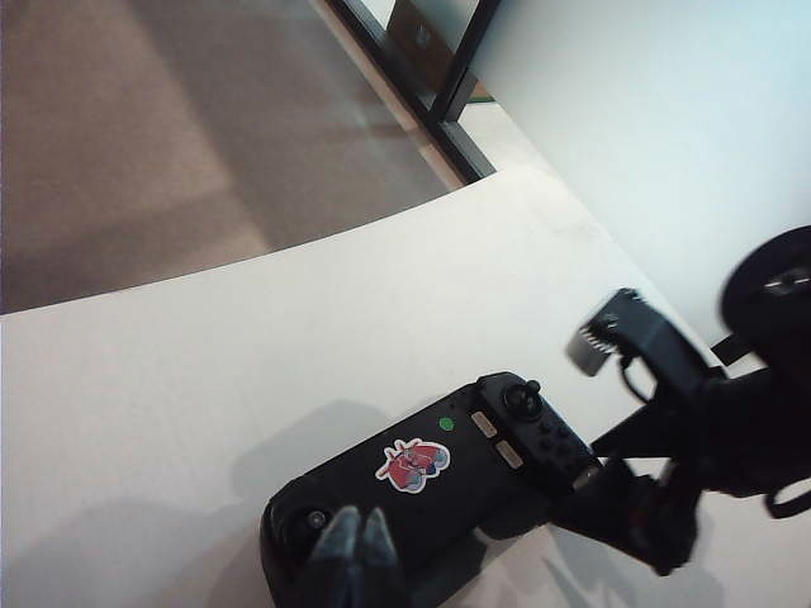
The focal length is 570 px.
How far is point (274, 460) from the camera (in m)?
0.358
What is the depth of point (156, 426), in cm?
34.4
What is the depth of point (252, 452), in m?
0.356
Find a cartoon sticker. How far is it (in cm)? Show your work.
Position in the image: (415, 461)
Endpoints: (386, 455), (438, 474)
Apparent span = √((438 - 386)² + (474 - 455)²) = 55 px
Physical span ≈ 3.5 cm
Distance from the camera = focal length × physical span / apparent span = 570 × 3.5 / 55 = 36.3 cm
